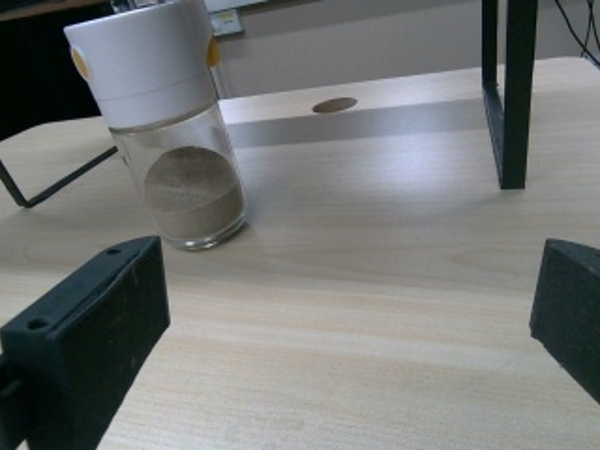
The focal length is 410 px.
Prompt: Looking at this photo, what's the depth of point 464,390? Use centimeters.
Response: approximately 17.8 centimeters

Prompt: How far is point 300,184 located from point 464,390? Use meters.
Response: approximately 0.241 meters

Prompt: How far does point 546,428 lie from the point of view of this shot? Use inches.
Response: approximately 6.2 inches

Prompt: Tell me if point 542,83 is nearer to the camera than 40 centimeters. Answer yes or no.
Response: no

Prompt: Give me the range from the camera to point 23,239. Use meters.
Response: approximately 0.397 meters

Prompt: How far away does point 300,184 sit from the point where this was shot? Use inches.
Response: approximately 14.9 inches

